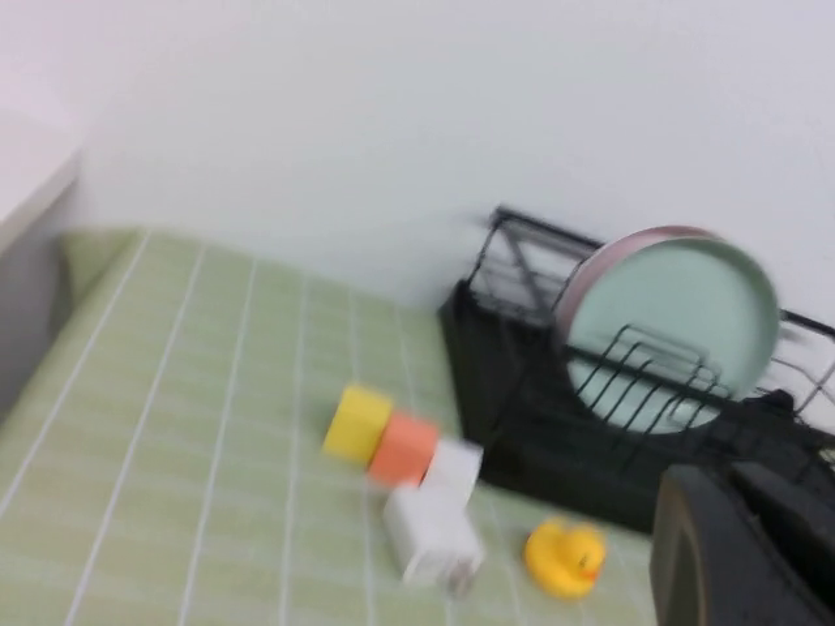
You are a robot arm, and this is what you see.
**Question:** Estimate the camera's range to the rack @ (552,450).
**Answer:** 63.5 cm

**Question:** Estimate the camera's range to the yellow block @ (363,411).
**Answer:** 53.4 cm

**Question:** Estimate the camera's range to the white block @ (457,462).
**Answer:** 53.8 cm

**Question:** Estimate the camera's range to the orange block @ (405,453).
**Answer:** 52.5 cm

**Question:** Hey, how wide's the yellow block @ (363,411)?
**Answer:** 3.4 cm

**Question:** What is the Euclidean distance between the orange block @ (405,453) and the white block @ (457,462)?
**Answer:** 3.9 cm

